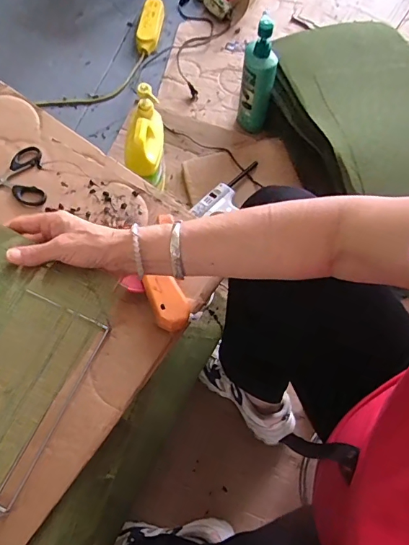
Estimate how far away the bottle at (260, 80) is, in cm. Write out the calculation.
Edge pixels: (265, 14), (251, 133)
Physical size ≈ 29.0 cm
Apparent size = sqrt((265 - 251)^2 + (133 - 14)^2) = 120 px
Focal length ≈ 410 px
Distance from the camera = focal length * physical size / apparent size = 410 * 29.0 / 120 = 99.1 cm
